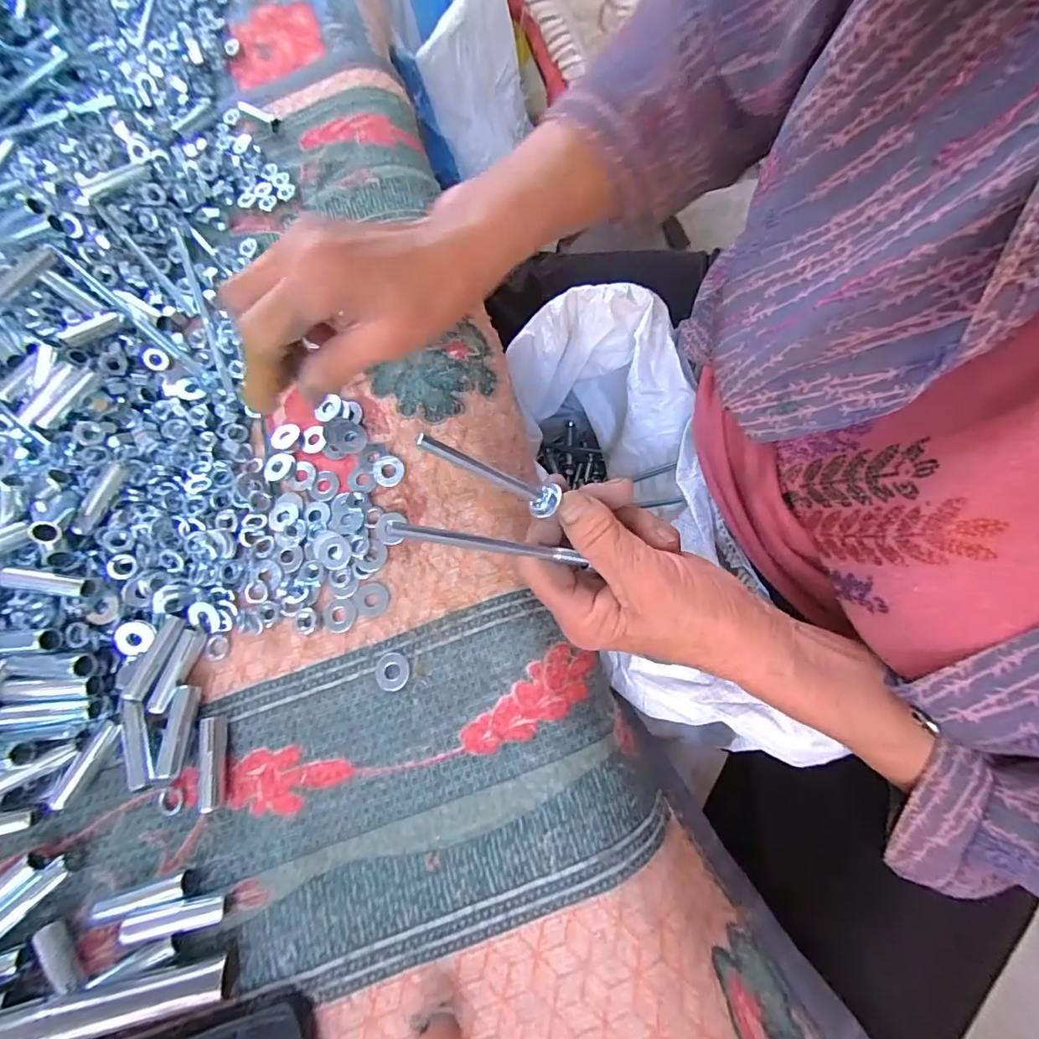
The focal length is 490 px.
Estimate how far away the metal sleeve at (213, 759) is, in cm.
24.5
